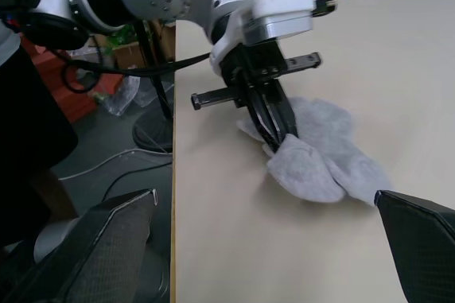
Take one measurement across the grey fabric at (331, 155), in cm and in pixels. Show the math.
True size ~ 8.4 cm
Opposite edges: (285, 139), (384, 174)
Apparent size = sqrt((384 - 285)**2 + (174 - 139)**2) = 105 px
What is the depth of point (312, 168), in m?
0.246
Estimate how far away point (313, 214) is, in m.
0.242
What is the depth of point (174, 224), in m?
0.261
